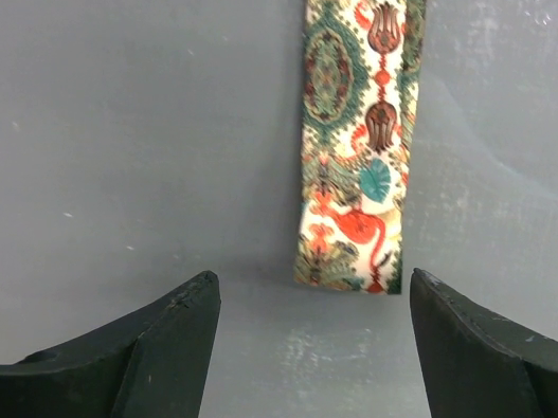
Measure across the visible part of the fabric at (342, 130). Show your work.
True span ≈ 4.1 cm
Opposite edges: (302, 128), (411, 134)
Span in the image = √((411 − 302)² + (134 − 128)²) = 109 px
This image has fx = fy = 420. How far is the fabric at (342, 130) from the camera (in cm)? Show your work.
Depth = focal length × true span ÷ span in the image = 420 × 4.1 ÷ 109 = 15.8 cm
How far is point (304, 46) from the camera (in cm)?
15.6
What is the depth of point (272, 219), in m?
0.169
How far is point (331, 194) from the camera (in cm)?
14.9
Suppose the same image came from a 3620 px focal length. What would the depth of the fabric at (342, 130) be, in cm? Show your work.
Depth = focal length × true span ÷ span in the image = 3620 × 4.1 ÷ 109 = 136.2 cm
